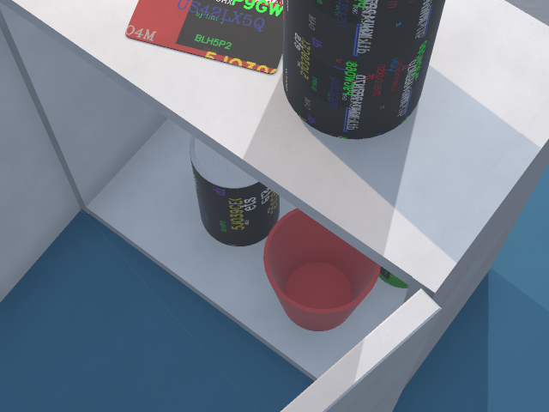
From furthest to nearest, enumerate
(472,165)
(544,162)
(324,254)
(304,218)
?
1. (324,254)
2. (304,218)
3. (544,162)
4. (472,165)

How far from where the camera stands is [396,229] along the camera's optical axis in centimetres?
49.7

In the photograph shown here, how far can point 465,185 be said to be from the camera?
0.507 meters

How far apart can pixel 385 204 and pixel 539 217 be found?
1.255 feet

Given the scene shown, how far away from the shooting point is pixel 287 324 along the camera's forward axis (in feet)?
2.605

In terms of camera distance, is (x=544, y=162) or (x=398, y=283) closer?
(x=544, y=162)

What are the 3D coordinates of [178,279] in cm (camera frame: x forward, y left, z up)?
(82.1, 7.9, -6.0)

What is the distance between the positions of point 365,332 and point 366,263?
0.068m

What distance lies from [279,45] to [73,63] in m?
0.199

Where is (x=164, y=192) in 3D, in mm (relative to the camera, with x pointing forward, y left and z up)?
(841, 93, 11)

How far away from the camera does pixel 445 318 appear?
0.694 m

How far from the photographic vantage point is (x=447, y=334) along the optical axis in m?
0.804

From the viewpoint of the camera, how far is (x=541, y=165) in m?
0.597

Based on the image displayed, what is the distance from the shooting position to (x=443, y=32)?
0.545m

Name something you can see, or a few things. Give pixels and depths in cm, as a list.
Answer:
- cup (316, 272): 80.7 cm

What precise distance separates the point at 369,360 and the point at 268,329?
12.88 inches

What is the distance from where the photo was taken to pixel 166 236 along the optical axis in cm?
82.5
